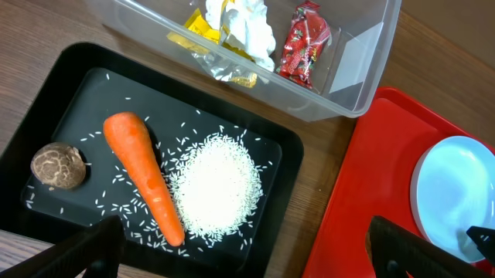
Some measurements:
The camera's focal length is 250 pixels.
1. Is the carrot closer to the image's right edge than to its left edge?
No.
2. In a mirrored copy of this image, which would be further right, the red wrapper or the carrot?
The carrot.
3. If you pan a magnifier upward starting at the photo's bottom edge, which of the carrot or the red wrapper does it pass over first?
The carrot.
4. In a y-up frame laid over the photo, is the y component of the offset vector from the carrot toward the red wrapper positive or negative?
Positive.
